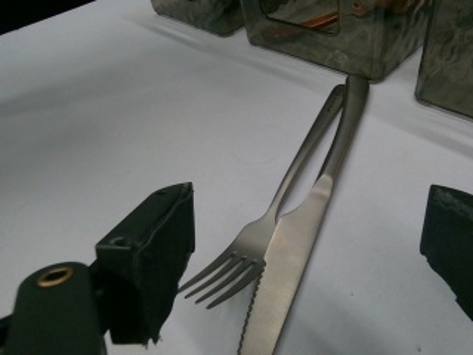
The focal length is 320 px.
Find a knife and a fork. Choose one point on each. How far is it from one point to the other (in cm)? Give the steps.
Knife: pixel (299, 225), depth: about 16.9 cm
Fork: pixel (238, 264), depth: about 16.0 cm
Offset across the image: about 3.6 cm
Depth offset = 16.9 - 16.0 = 0.9 cm
Straight-line distance = sqrt(offset across the image^2 + depth offset^2) = sqrt(3.6^2 + 0.9^2) = 3.7 cm
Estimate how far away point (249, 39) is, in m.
0.314
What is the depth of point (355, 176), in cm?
18.6
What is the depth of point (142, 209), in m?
0.078
